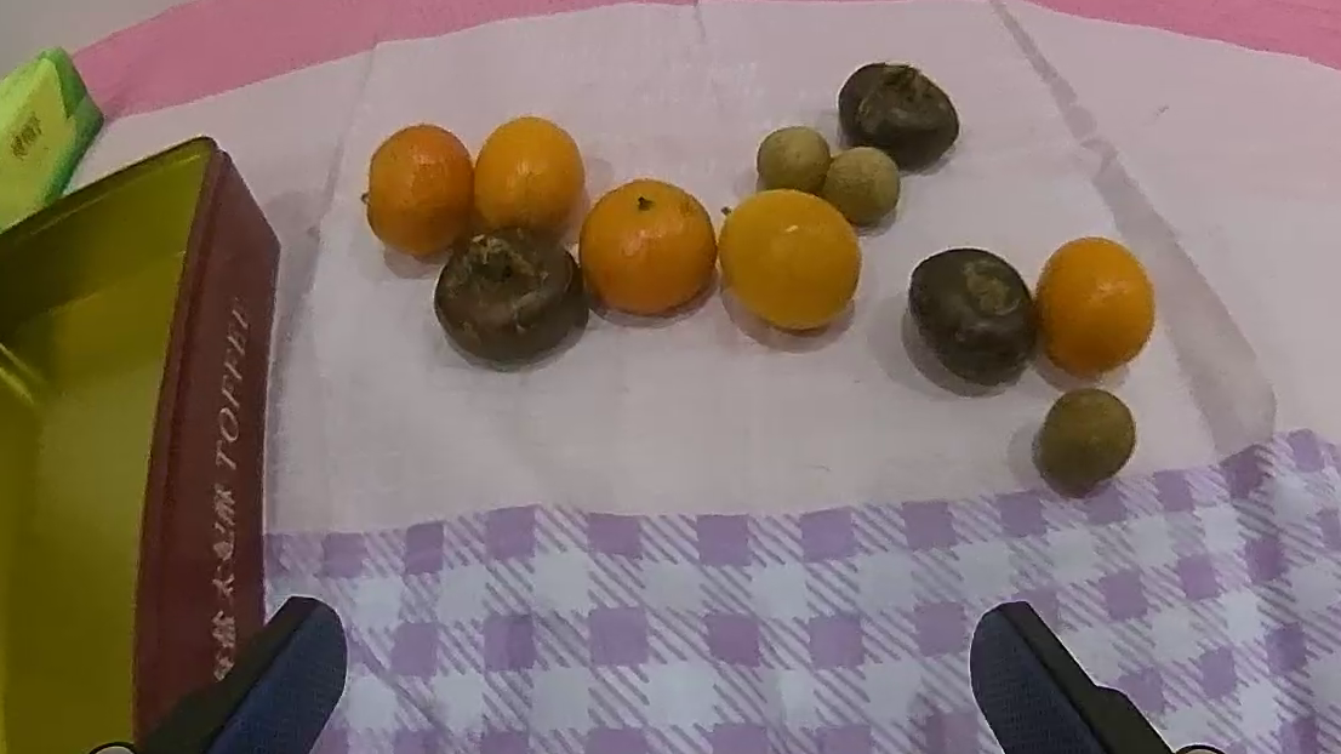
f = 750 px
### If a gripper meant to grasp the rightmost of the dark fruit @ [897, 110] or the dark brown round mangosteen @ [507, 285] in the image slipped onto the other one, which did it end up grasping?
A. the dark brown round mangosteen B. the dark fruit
A

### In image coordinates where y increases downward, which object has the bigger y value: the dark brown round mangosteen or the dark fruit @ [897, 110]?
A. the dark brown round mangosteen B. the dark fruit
A

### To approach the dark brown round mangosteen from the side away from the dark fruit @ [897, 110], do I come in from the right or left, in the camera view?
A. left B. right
A

